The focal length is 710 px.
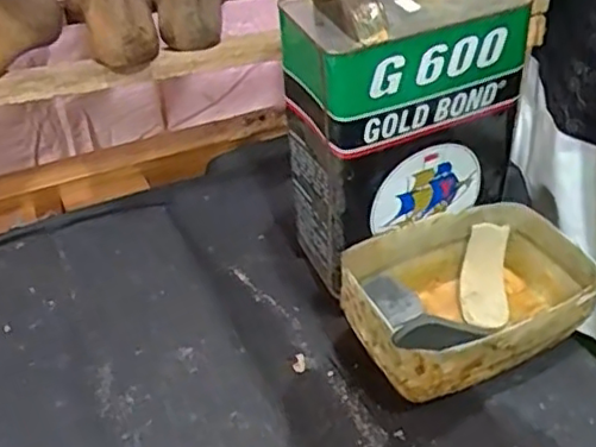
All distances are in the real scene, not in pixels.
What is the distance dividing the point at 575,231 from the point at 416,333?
439 mm

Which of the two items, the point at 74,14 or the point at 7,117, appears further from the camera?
the point at 7,117

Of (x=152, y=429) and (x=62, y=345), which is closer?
(x=152, y=429)

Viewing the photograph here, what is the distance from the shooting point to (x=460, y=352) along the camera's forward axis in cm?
48.4

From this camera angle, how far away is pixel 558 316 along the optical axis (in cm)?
51.7

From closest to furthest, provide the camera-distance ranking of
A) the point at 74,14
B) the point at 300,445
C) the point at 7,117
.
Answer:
the point at 300,445
the point at 74,14
the point at 7,117

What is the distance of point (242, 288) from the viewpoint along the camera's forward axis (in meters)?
0.676

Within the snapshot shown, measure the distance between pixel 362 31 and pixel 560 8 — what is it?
411mm

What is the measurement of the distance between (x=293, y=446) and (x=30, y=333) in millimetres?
250

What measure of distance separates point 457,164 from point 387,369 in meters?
0.177

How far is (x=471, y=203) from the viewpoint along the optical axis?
1.986 feet

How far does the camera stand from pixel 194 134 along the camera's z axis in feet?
2.707

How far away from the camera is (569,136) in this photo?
78.5 centimetres

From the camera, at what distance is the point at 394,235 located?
580 mm

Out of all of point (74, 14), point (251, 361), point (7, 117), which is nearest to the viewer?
point (251, 361)

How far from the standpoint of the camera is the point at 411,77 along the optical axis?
49.7 cm

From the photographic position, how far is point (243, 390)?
1.786ft

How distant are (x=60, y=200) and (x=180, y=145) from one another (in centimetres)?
14.5

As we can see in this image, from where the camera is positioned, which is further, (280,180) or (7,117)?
(7,117)

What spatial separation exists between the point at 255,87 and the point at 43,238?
601 millimetres

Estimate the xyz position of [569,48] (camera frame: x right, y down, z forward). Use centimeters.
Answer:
(30.6, -19.8, 80.3)

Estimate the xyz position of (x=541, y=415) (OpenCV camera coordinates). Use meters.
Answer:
(0.174, 0.137, 0.514)

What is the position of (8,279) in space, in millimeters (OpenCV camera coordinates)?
(-268, 52, 662)
